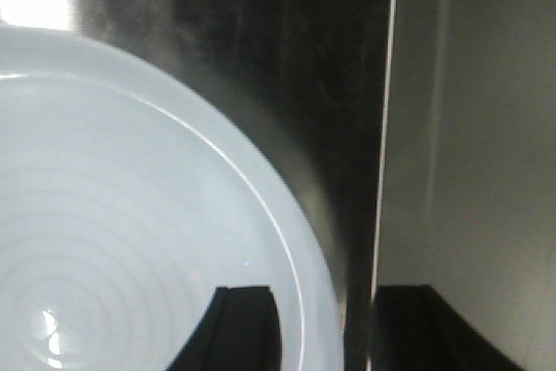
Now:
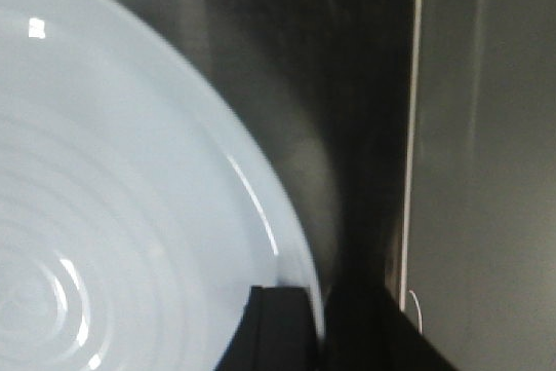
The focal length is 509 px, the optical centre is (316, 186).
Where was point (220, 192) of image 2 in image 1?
[233, 229]
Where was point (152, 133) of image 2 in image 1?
[184, 181]
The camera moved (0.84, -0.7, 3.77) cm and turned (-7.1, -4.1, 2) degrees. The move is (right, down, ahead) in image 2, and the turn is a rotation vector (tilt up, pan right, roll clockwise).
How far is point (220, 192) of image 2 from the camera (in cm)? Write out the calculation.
In image 1: (233, 229)
Lens distortion: small
With the camera's turn undone = (233, 229) rotated by (7.1, 4.1, -2) degrees = (271, 168)
Disparity in x = 271 - 220 = 51 px
Pixels from centre = 271 - 316 = -45 px
Depth = (focal length × move right - pixels from centre × move ahead) / disparity = (509 × 0.84 - (-45) × 3.77) / 51 = (427.56 - (-169.65)) / 51 = 597.21 / 51 = 11.7 cm
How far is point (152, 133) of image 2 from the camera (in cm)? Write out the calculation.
In image 1: (184, 181)
Lens distortion: small
With the camera's turn undone = (184, 181) rotated by (7.1, 4.1, -2) degrees = (220, 122)
Disparity in x = 220 - 152 = 68 px
Pixels from centre = 220 - 316 = -96 px
Depth = (focal length × move right - pixels from centre × move ahead) / disparity = (509 × 0.84 - (-96) × 3.77) / 68 = (427.56 - (-361.92)) / 68 = 789.48 / 68 = 11.6 cm
